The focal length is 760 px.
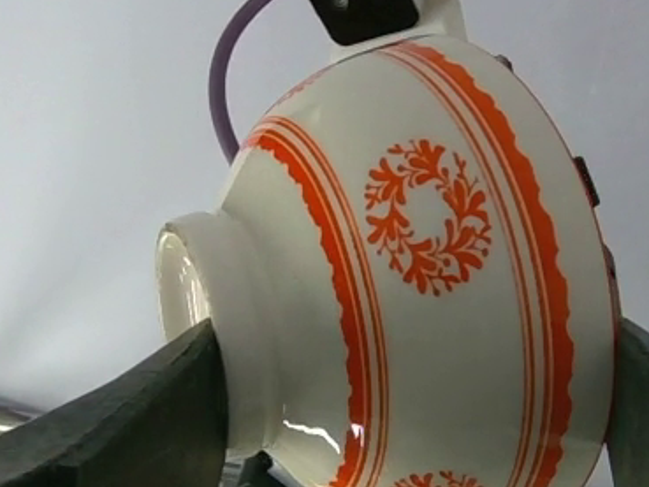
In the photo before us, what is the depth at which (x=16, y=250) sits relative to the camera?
3.039 feet

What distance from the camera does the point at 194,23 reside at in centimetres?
74.0

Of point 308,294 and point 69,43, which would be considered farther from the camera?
point 69,43

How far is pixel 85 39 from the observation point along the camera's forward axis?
0.77m

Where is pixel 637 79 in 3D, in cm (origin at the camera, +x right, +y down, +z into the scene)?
(28.8, -15.1, 66.7)

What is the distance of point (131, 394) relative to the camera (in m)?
0.10

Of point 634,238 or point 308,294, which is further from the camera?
point 634,238

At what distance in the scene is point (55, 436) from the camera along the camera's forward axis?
90 mm

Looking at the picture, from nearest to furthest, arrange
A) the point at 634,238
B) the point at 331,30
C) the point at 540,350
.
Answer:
the point at 540,350, the point at 331,30, the point at 634,238

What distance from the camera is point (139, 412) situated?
9.7cm

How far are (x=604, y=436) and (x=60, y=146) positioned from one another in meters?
0.81

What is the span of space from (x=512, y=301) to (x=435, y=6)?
0.645ft

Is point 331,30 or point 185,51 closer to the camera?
point 331,30

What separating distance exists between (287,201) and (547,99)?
61.0 cm

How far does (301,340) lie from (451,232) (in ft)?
0.11

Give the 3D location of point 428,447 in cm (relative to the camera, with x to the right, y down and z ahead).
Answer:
(1.8, 3.5, 13.1)

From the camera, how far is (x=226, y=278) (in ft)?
0.46

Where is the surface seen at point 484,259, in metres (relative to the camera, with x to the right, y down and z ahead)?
(0.027, 0.003, 0.126)

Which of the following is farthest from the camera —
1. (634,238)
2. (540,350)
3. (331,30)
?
(634,238)

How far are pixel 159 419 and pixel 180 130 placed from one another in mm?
730

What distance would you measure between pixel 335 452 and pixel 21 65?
2.510ft

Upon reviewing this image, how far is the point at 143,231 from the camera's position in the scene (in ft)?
2.86

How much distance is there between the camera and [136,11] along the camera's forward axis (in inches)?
29.43
